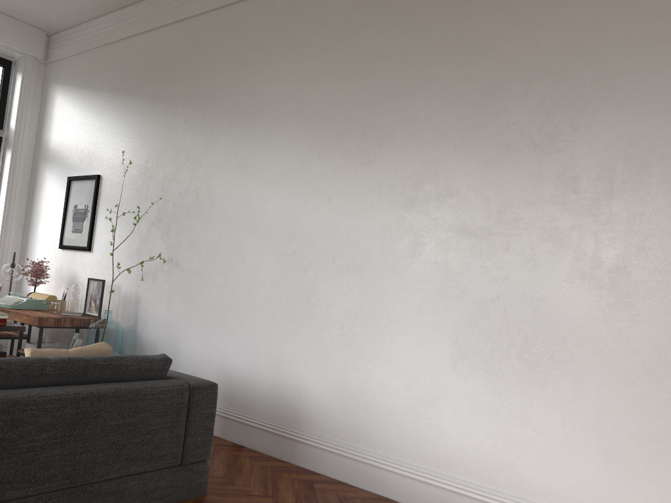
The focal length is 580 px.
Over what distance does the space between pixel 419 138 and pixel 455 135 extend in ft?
0.84

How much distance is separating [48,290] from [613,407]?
5.92 meters

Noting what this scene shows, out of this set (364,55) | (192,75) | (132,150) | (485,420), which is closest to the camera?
(485,420)

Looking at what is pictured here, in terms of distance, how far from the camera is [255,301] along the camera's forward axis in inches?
179

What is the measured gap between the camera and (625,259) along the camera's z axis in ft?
9.73

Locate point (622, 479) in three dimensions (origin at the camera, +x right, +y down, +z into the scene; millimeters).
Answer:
(1418, 1067, 2873)

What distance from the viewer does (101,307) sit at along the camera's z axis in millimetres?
5554

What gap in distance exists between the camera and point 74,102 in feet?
21.8

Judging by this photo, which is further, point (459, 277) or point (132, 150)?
point (132, 150)

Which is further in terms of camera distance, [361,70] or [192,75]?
[192,75]

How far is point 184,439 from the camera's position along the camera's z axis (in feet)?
10.6

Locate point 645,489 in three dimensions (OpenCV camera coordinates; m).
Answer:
(1.50, 1.09, 2.81)

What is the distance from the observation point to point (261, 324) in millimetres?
4483

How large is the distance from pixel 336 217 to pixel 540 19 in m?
1.79

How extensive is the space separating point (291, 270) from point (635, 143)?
2409mm

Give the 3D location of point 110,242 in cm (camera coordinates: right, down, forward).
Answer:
(-209, -21, 540)

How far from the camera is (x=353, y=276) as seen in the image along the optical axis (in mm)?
3997

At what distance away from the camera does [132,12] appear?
238 inches

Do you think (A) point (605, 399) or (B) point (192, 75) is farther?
(B) point (192, 75)

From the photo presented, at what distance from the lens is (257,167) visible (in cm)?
469

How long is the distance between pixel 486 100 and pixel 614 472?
218 centimetres

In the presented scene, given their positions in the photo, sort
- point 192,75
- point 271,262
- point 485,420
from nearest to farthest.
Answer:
point 485,420, point 271,262, point 192,75

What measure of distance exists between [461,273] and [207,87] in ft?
9.93
